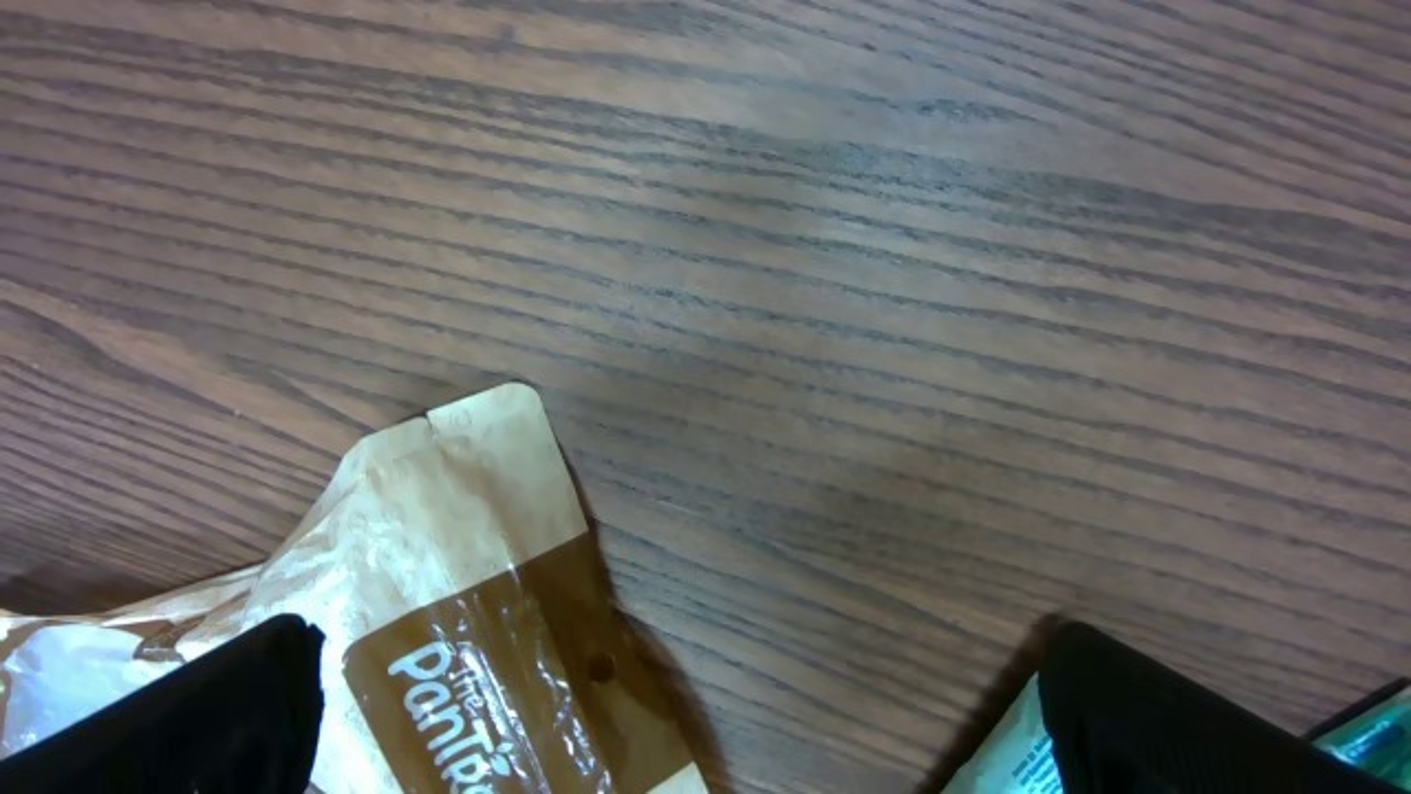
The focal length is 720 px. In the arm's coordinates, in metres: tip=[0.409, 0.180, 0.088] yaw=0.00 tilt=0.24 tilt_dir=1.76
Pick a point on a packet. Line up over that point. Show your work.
Packet: at (492, 698)
Going straight down, the gripper lands at: (717, 460)
Error right in the picture ~ -0.052 m
Error up in the picture ~ -0.052 m
Picture right, in the arm's axes = (cos(yaw), sin(yaw)) = (cos(0.00), sin(0.00)) = (1.000, 0.000)
Picture up, in the arm's axes = (-sin(yaw), cos(yaw)) = (0.000, 1.000)
Move = error right * picture right + error up * picture up = -0.052 * (1.000, 0.000) + (-0.052) * (0.000, 1.000) = (-0.052, -0.052) m
New position = tip + move = (0.409, 0.180) + (-0.052, -0.052) = (0.357, 0.128) m
Length of the move = sqrt((-0.052)**2 + (-0.052)**2) = 0.074 m
Lined up already (within 0.02 m)? 0.074 >= 0.02, so no
